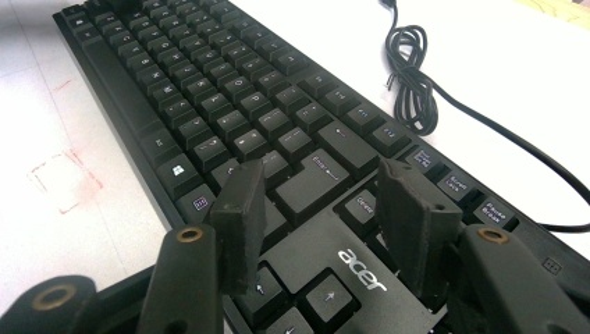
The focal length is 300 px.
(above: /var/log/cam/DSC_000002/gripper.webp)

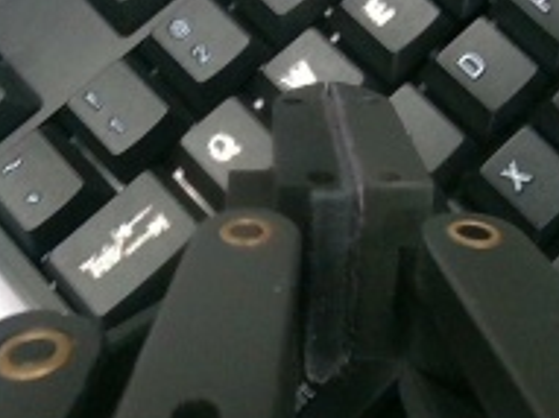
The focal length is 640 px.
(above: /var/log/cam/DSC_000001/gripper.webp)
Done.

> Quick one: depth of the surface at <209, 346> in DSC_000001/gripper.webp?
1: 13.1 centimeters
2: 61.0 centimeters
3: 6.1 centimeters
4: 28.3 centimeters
3
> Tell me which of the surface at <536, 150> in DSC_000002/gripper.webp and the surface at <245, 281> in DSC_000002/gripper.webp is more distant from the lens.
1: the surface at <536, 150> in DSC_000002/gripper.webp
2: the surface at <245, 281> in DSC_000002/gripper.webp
1
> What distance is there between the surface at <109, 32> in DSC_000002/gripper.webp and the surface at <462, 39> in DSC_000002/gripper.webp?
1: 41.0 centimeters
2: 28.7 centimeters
2
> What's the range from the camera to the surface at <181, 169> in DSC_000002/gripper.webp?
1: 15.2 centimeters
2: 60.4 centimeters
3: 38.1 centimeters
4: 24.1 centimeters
1
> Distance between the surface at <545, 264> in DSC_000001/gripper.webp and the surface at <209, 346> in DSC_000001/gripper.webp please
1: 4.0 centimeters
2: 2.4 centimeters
1
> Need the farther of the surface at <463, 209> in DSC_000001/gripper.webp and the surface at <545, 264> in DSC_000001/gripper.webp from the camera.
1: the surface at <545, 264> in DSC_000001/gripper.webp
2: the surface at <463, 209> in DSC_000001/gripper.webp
2
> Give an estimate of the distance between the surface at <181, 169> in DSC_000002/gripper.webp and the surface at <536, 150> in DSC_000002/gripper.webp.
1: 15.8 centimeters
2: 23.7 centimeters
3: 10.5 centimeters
1
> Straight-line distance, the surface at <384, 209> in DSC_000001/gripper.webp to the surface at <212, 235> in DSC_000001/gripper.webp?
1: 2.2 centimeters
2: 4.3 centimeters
1
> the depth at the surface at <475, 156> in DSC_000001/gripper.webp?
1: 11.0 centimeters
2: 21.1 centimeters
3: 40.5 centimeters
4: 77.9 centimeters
1
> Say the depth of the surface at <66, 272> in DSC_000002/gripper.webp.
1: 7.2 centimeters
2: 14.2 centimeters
2
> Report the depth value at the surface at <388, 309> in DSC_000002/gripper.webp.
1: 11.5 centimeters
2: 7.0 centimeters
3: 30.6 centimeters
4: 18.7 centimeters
1
